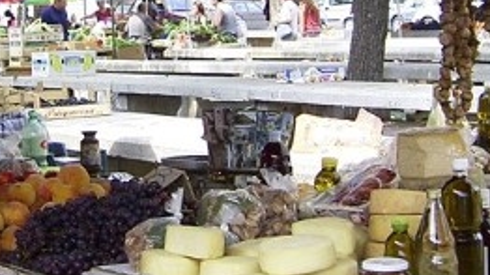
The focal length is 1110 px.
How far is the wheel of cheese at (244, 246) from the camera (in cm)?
301.6
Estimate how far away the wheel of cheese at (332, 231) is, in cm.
304.3
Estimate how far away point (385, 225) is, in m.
3.020
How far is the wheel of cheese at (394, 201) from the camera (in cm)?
299.6
